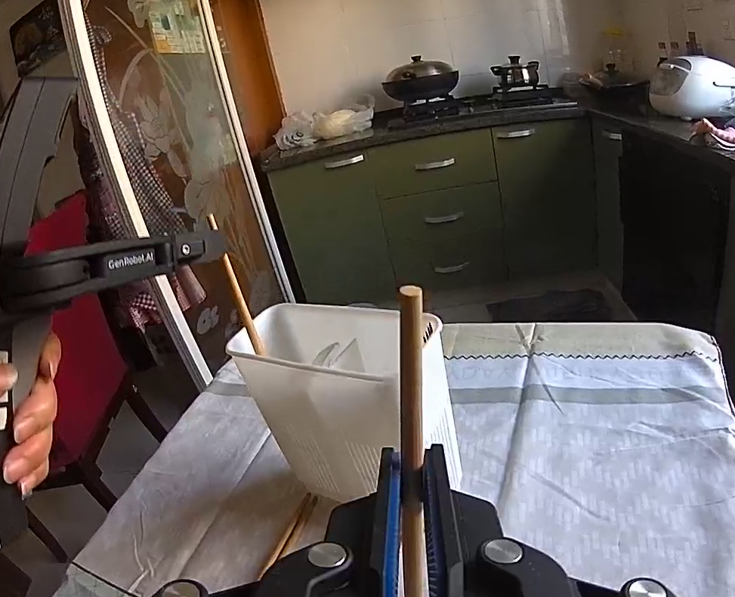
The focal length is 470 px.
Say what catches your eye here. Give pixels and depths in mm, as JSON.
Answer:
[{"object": "table", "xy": [597, 459], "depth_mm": 331}, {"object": "white utensil basket", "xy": [333, 406], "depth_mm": 279}]

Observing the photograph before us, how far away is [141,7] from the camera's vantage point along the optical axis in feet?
3.247

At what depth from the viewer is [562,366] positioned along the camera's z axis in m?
0.444

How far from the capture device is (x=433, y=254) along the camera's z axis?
6.223ft

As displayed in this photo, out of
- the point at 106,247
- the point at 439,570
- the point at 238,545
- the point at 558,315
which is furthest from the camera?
the point at 558,315

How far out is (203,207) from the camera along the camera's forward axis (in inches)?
50.78

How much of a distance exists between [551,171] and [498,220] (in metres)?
0.298

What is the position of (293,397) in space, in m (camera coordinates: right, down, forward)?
(-0.049, 0.063, 0.296)

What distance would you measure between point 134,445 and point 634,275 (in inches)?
80.56

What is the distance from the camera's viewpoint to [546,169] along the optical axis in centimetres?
168.1

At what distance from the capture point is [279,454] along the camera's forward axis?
1.432 feet

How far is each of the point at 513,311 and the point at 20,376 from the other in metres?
1.842

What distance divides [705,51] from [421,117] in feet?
3.988

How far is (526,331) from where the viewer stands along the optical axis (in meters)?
0.513

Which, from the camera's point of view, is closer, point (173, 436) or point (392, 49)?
point (173, 436)

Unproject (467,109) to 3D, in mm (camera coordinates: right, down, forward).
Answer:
(390, -781, 1763)

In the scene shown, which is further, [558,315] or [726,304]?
[558,315]

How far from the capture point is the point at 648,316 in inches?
54.78
